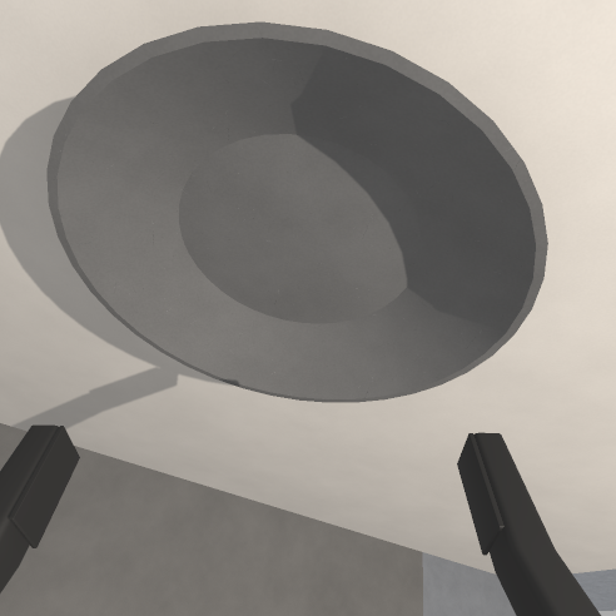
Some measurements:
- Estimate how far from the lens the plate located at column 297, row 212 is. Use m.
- About 0.149 meters from the camera.
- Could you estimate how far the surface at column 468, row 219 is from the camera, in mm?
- Roughly 130 millimeters.
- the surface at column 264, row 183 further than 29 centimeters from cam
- No
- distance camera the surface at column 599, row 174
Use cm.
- It's roughly 12.6 centimeters from the lens.
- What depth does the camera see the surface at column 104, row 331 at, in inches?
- Depth: 9.3 inches.
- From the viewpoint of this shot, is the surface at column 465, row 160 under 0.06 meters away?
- No
